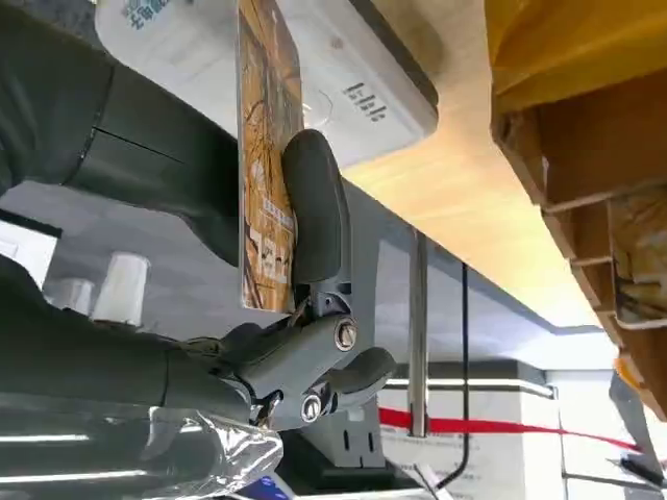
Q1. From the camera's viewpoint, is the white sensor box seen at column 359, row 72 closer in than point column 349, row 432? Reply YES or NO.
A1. YES

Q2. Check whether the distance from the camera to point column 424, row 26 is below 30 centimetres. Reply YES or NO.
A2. YES

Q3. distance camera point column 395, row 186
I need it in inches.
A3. 11.5 inches

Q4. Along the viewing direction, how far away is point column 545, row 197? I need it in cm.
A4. 14.0 centimetres

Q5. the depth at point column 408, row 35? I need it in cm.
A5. 18.0 centimetres

